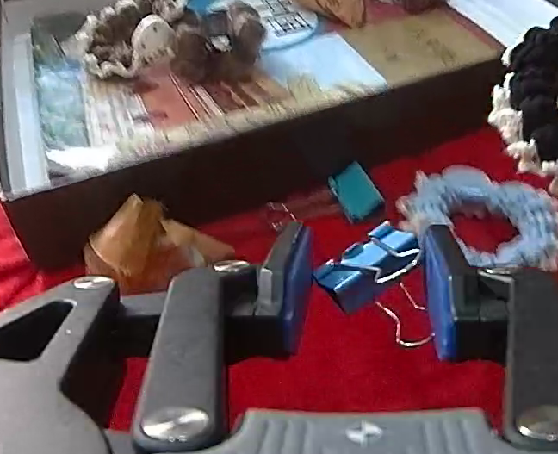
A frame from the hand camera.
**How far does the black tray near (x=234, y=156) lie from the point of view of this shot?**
about 25.3 centimeters

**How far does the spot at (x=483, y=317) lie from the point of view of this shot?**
about 9.7 centimeters

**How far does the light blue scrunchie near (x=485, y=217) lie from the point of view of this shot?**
about 26.1 centimeters

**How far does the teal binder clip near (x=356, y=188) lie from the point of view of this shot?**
about 27.4 centimeters

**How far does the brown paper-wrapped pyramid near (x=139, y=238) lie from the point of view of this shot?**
about 21.2 centimeters

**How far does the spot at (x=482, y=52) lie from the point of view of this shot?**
about 34.9 centimeters

